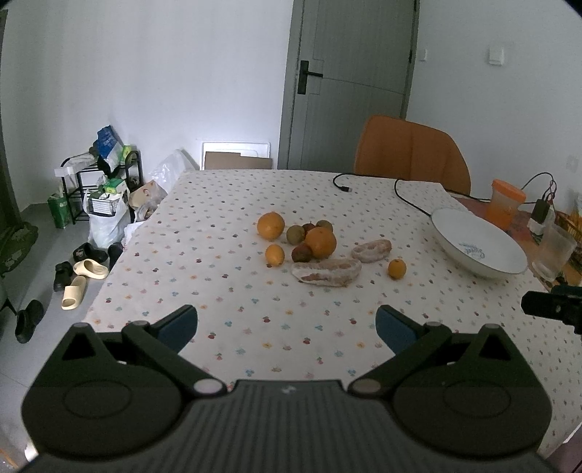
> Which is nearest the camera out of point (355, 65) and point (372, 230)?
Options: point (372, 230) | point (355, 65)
point (372, 230)
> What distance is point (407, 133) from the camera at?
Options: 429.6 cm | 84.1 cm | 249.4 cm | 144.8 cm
84.1 cm
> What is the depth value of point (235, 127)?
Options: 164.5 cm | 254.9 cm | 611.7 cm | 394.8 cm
164.5 cm
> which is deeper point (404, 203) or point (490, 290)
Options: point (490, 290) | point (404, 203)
point (404, 203)
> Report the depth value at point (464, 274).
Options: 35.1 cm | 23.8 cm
35.1 cm
